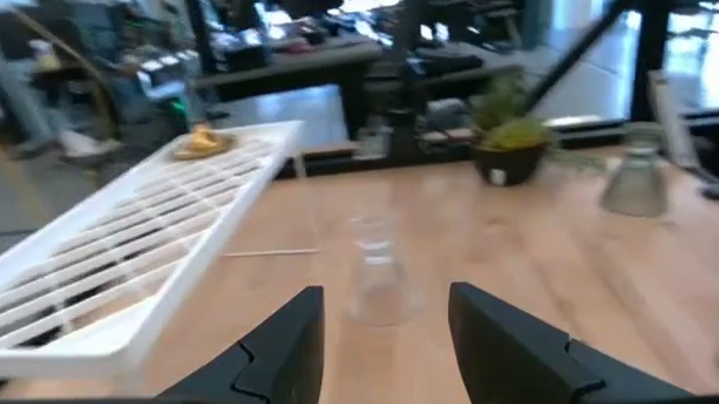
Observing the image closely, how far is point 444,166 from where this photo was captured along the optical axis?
71.0 cm

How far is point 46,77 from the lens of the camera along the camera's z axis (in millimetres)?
3729

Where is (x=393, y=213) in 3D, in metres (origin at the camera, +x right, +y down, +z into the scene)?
(0.044, 0.015, 0.580)

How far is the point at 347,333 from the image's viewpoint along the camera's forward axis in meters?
0.379

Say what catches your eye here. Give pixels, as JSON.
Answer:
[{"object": "clear glass cup", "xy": [375, 275]}]

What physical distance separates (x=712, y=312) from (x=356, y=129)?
0.867m

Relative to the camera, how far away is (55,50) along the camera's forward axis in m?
3.707

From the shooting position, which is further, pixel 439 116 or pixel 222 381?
pixel 439 116

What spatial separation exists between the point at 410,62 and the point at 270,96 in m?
0.549

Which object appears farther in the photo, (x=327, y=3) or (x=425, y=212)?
(x=425, y=212)

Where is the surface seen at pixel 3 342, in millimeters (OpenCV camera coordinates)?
(-151, 59, 178)

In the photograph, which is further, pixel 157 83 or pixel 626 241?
pixel 157 83

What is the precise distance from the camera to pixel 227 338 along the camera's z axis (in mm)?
391

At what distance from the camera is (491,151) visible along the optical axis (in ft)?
1.944

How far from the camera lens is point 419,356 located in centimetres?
34.2

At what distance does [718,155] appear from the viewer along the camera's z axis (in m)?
0.689

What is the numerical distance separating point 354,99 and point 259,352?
1.051 metres

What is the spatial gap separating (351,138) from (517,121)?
56.9cm
